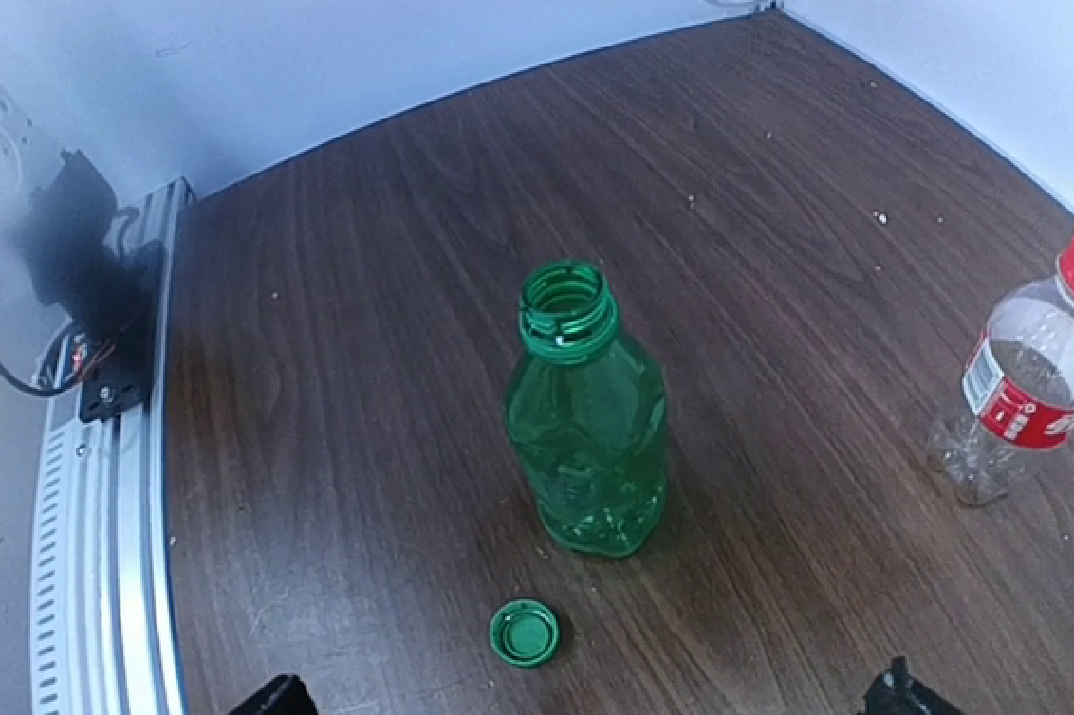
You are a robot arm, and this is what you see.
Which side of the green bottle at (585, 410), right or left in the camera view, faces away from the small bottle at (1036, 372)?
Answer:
left
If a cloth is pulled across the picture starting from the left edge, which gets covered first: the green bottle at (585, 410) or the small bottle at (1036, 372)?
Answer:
the green bottle
